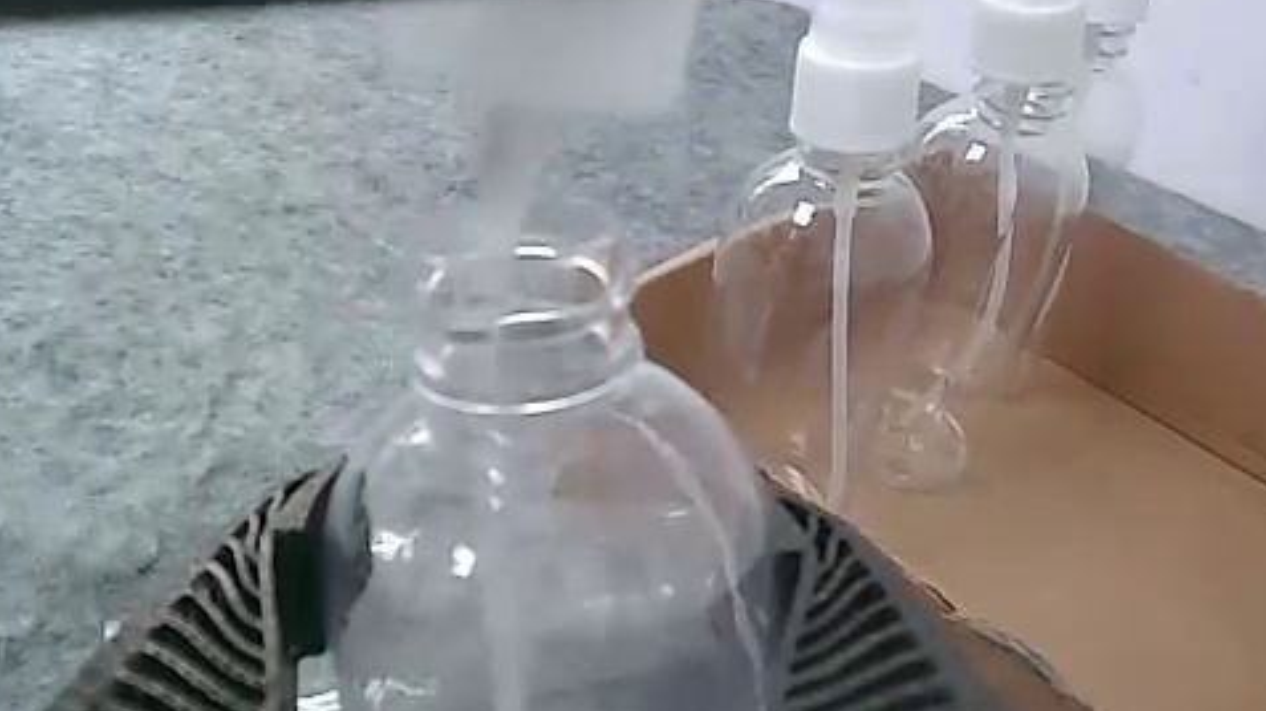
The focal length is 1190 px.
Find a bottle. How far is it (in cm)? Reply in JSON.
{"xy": [855, 75], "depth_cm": 21.1}
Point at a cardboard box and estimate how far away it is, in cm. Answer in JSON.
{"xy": [1166, 563], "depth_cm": 29.6}
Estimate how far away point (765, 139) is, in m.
0.451
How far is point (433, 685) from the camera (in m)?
0.118
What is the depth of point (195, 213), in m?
0.367
